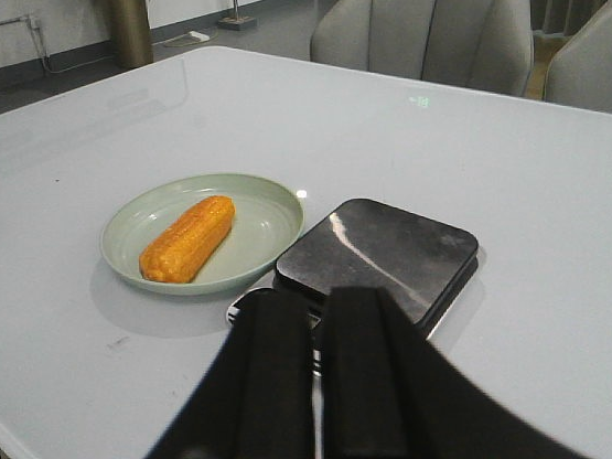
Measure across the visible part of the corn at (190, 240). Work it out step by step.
True size ~ 4.5 cm
Opposite edges: (173, 224), (208, 258)
Size in pixels = sqrt((208 - 173)**2 + (258 - 224)**2) = 49 px
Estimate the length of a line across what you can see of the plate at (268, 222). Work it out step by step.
True size ~ 19.3 cm
Opposite edges: (101, 251), (303, 217)
Size in pixels = sqrt((303 - 101)**2 + (251 - 217)**2) = 205 px
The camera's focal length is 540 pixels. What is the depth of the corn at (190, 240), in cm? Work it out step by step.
Depth = focal length * true size / size in pixels = 540 * 4.5 / 49 = 49.6 cm
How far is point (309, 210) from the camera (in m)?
0.601
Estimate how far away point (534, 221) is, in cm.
56.6
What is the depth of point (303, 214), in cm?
53.1
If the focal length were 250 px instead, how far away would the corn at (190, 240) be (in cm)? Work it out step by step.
Depth = focal length * true size / size in pixels = 250 * 4.5 / 49 = 23.0 cm
